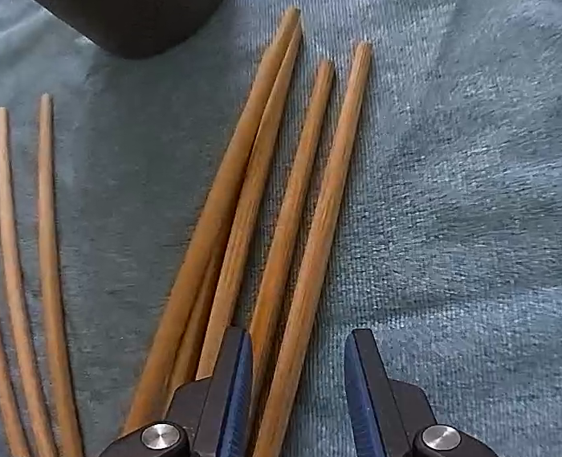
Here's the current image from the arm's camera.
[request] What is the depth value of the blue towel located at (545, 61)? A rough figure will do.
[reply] 5 inches
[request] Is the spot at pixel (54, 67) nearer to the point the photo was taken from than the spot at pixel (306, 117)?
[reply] no
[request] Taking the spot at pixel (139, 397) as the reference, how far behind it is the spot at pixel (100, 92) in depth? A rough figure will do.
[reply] 2 inches
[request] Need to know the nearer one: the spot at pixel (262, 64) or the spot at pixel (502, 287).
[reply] the spot at pixel (502, 287)
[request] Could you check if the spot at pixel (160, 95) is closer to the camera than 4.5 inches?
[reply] no
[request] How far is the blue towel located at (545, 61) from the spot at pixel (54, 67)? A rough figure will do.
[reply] 9 inches
